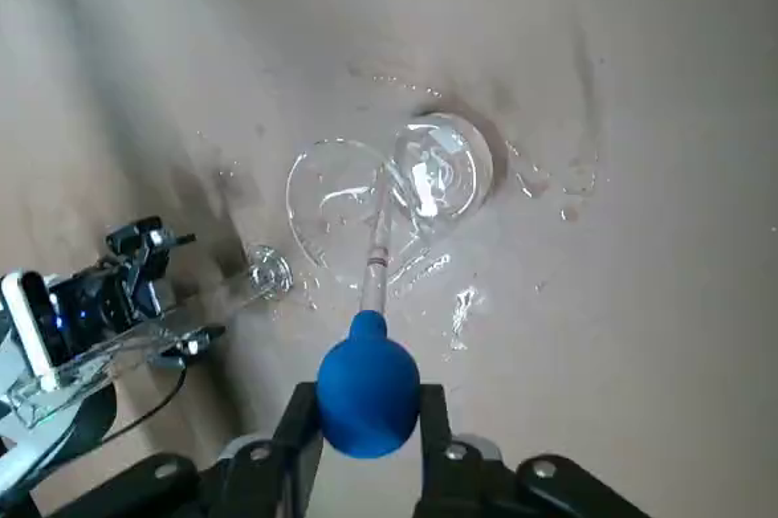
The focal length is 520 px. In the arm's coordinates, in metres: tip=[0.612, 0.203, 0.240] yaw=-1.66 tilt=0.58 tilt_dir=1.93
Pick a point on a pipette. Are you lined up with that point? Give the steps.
Pipette: at (366, 384)
Where the gripper would land: (372, 407)
Offset right in the image ≈ 0.007 m
Offset up in the image ≈ 0.020 m
Image right, in the arm's axes = (cos(yaw), sin(yaw)) = (cos(-1.66), sin(-1.66)) = (-0.089, -0.996)
Image up, in the arm's axes = (-sin(yaw), cos(yaw)) = (0.996, -0.089)
Move = offset right × image right + offset up × image up = 0.007 × (-0.089, -0.996) + 0.020 × (0.996, -0.089) = (0.019, -0.009) m
Target = tip + move = (0.612, 0.203) + (0.019, -0.009) = (0.631, 0.194) m
Length of the move = √(0.019² + (-0.009)²) = 0.021 m
Lined up (within 0.02 m)? 0.021 ≥ 0.02, so no
